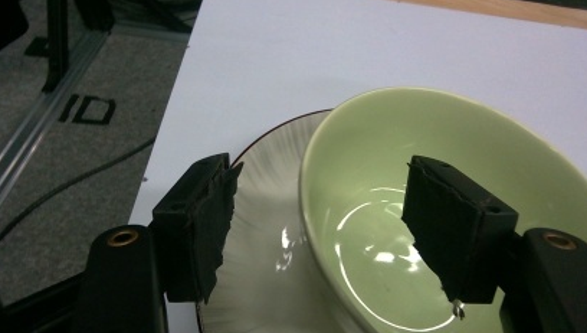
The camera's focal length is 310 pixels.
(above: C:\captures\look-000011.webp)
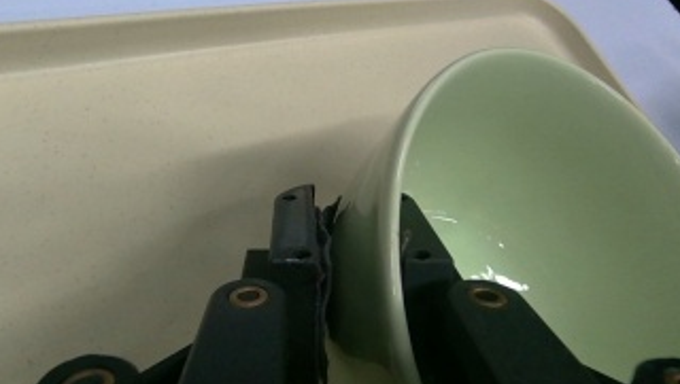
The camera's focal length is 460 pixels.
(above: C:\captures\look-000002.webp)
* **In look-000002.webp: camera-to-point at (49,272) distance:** 0.109 meters
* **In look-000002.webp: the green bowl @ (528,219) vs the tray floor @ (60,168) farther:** the green bowl
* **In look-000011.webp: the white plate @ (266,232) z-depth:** 0.163 meters
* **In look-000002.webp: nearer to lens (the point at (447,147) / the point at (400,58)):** the point at (447,147)
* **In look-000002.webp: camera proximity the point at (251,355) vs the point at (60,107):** the point at (251,355)
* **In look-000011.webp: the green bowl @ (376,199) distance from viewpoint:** 0.177 meters
